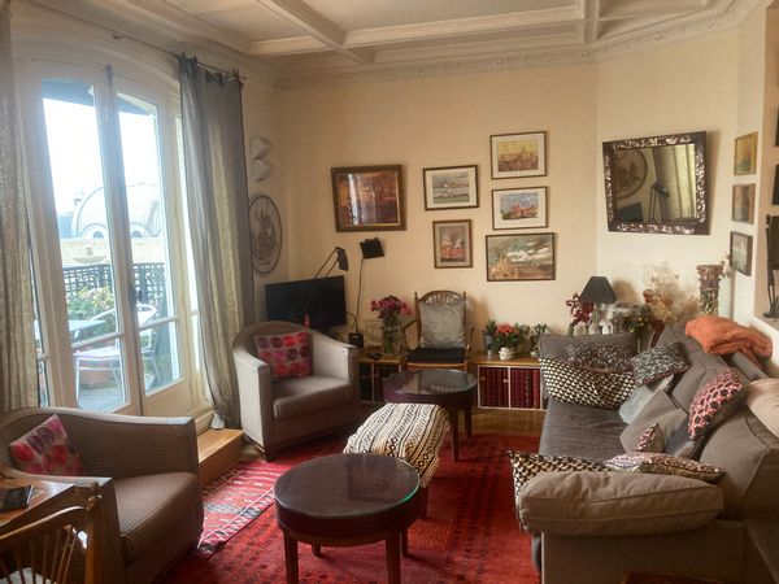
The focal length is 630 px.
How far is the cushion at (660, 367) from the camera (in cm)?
371.2
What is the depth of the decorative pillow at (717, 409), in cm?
291.3
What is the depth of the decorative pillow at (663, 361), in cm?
371.2
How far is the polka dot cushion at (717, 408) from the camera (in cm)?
291.3
